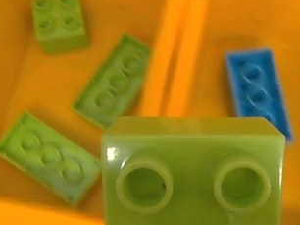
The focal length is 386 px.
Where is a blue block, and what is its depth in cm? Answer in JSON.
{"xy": [259, 94], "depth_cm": 24.5}
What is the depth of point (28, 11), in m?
0.259
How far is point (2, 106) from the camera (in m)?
0.250
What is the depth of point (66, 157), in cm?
24.1
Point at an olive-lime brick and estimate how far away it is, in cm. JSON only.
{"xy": [192, 213], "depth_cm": 6.1}
